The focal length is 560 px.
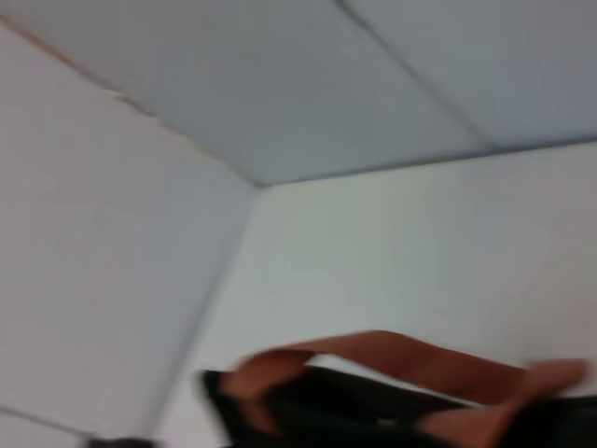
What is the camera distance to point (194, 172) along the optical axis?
0.776m

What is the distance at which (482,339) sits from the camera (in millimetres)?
421

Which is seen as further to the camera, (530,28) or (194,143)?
(194,143)

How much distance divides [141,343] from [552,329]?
53.2 centimetres

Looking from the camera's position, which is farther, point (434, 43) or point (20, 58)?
point (20, 58)

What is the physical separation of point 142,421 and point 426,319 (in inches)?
18.09

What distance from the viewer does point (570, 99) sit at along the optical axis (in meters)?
0.399

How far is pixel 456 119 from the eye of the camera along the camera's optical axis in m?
0.473

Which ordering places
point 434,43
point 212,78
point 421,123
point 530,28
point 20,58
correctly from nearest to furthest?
1. point 530,28
2. point 434,43
3. point 421,123
4. point 212,78
5. point 20,58

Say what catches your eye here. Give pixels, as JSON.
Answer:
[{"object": "orange strap", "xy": [392, 360]}]

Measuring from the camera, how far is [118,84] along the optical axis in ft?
2.193

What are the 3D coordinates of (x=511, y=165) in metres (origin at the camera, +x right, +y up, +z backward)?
(0.174, 0.050, -0.479)

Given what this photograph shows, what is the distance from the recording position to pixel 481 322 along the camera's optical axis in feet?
1.405

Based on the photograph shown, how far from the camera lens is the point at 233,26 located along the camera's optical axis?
466 millimetres

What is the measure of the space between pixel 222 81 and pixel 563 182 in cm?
32.6

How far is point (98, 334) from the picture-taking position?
2.350 feet

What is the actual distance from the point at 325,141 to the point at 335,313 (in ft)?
0.594

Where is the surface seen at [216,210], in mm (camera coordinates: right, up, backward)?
(-124, 21, -796)
